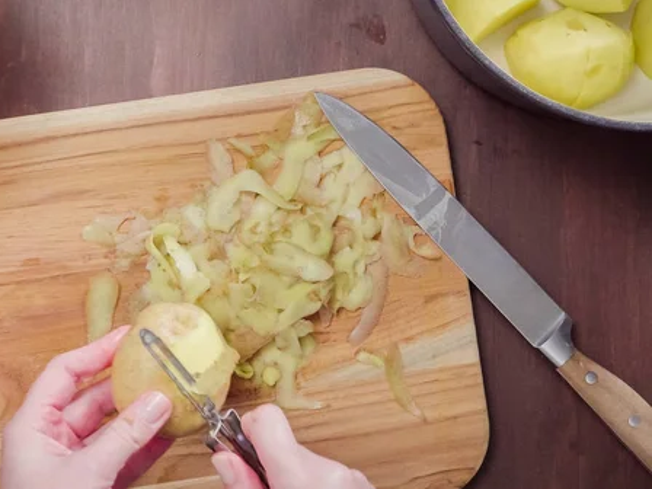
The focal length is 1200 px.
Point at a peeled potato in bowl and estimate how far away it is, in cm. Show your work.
Position in the image: (571, 57)
Opposite edges: (504, 50), (632, 63)
Apparent span = √((632 - 504)² + (63 - 50)²) = 129 px
Actual span ≈ 7.4 cm
Distance = focal length × actual span / apparent span = 1200 × 7.4 / 129 = 68.8 cm
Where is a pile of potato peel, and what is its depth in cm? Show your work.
Position in the image: (269, 249)
Opposite edges: (89, 290), (418, 229)
Apparent span = √((418 - 89)² + (290 - 229)²) = 335 px
Actual span ≈ 21.4 cm
Distance = focal length × actual span / apparent span = 1200 × 21.4 / 335 = 76.7 cm
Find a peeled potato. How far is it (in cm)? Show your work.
Position in the image: (187, 350)
Opposite edges: (122, 409), (207, 315)
Apparent span = √((207 - 122)² + (409 - 315)²) = 127 px
Actual span ≈ 7.3 cm
Distance = focal length × actual span / apparent span = 1200 × 7.3 / 127 = 69.0 cm
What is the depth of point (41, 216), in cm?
77.2
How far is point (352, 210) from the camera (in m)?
0.777
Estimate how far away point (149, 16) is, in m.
0.792
